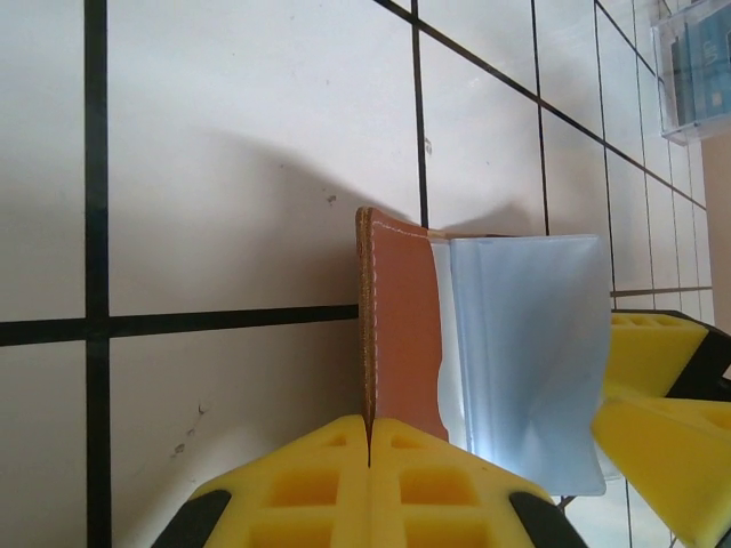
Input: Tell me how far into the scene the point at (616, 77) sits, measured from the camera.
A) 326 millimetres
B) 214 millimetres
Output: A) 326 millimetres
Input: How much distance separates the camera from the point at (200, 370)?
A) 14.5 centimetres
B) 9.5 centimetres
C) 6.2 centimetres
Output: B) 9.5 centimetres
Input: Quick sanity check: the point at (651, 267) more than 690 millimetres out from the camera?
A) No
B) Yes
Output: A) No
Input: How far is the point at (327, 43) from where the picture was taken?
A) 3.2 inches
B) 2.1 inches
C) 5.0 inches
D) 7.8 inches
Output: C) 5.0 inches
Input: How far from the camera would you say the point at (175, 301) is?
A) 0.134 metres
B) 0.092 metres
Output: B) 0.092 metres
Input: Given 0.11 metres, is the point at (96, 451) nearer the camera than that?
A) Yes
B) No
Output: A) Yes
